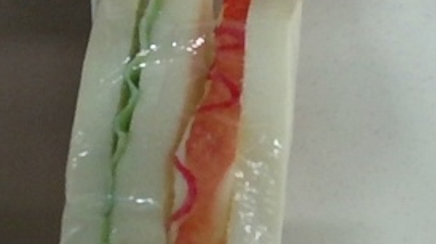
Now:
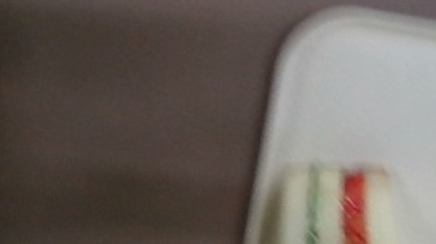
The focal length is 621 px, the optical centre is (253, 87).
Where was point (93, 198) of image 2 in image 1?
out of view
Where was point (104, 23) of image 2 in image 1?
out of view
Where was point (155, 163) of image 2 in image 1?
out of view
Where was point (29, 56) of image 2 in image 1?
out of view
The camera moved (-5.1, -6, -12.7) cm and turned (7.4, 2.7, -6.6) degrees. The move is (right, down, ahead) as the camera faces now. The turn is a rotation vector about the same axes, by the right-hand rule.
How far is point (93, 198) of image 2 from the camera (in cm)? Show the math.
Match in image 1: out of view, so can't triangulate
Estimated depth ≈ 31.8 cm
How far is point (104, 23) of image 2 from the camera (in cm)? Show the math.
Match in image 1: out of view, so can't triangulate
Estimated depth ≈ 30.3 cm
